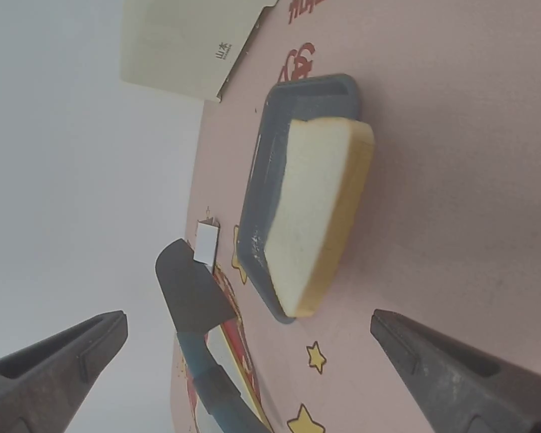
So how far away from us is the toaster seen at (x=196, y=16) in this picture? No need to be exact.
23 centimetres
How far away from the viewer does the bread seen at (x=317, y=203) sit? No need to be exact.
12 centimetres
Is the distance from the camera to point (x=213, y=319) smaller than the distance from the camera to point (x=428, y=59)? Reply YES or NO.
NO
